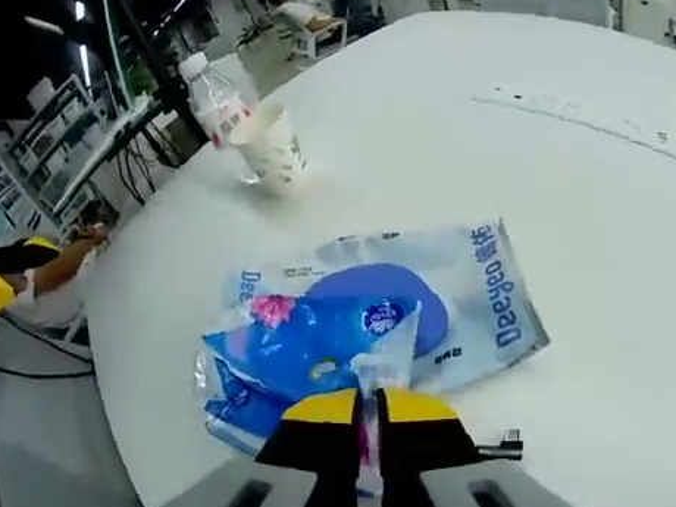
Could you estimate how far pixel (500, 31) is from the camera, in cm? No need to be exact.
48cm.
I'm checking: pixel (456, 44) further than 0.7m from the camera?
No.
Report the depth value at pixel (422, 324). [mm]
175mm.
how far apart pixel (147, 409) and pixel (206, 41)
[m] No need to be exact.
5.52m.
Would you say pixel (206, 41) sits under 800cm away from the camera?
Yes.
